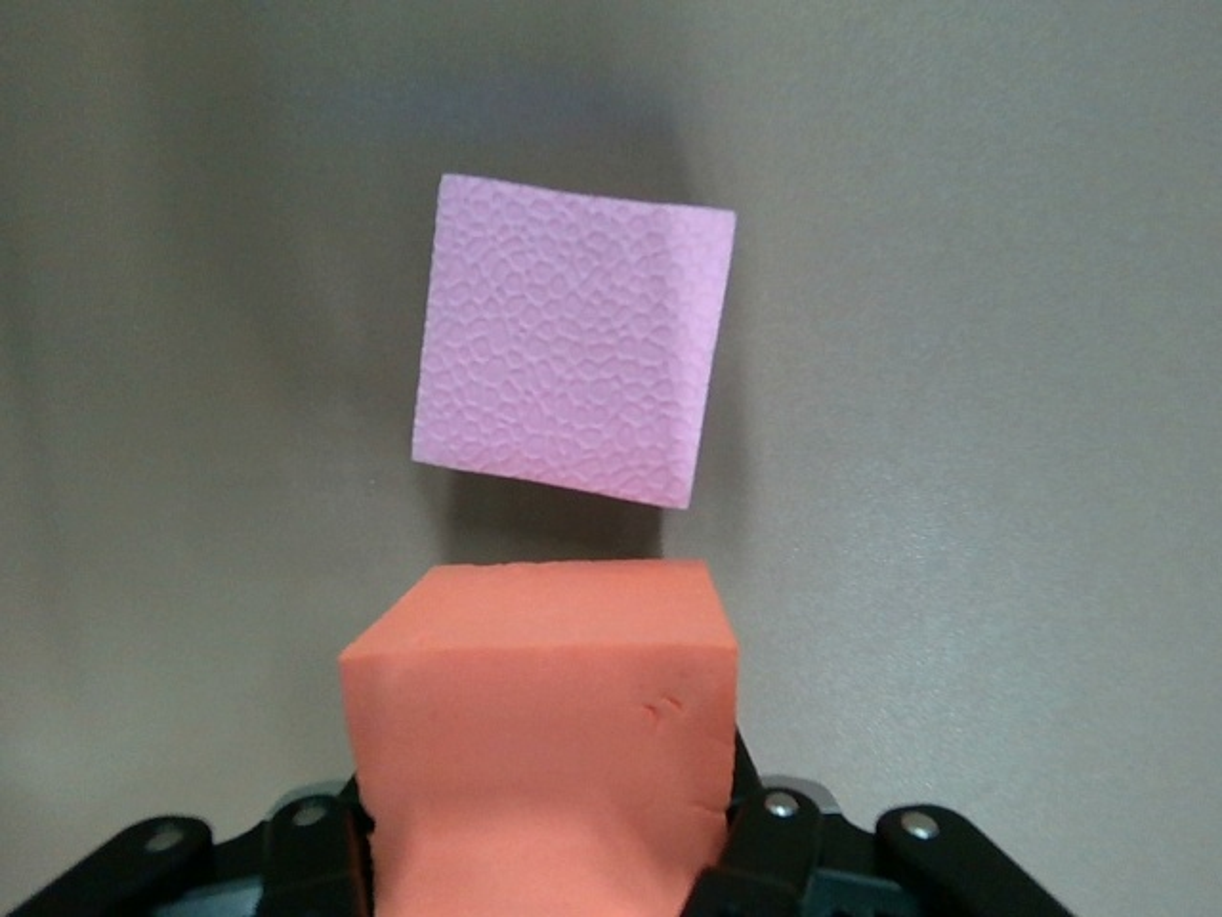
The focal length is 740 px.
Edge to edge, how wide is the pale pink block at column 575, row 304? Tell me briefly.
The true width of the pale pink block at column 575, row 304 is 2.3in.
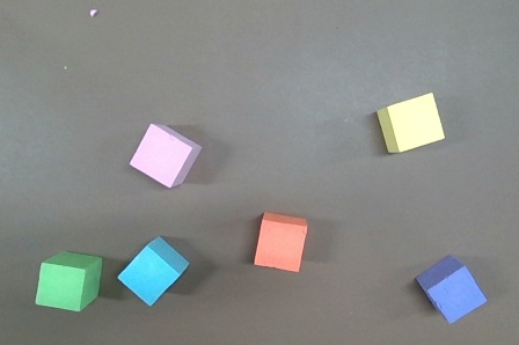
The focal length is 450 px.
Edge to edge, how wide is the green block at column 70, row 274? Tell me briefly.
The true width of the green block at column 70, row 274 is 3.0in.
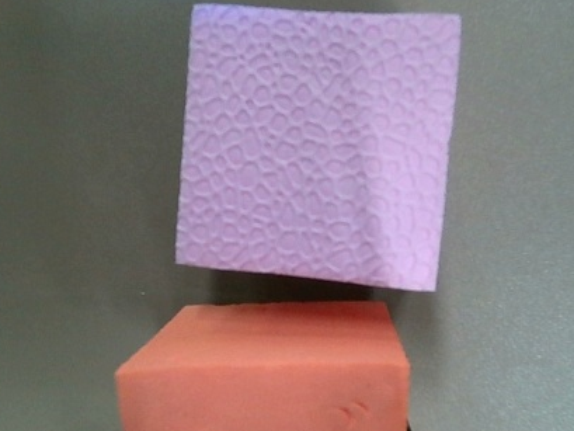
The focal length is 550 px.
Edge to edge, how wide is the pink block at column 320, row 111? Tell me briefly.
The true width of the pink block at column 320, row 111 is 2.3in.
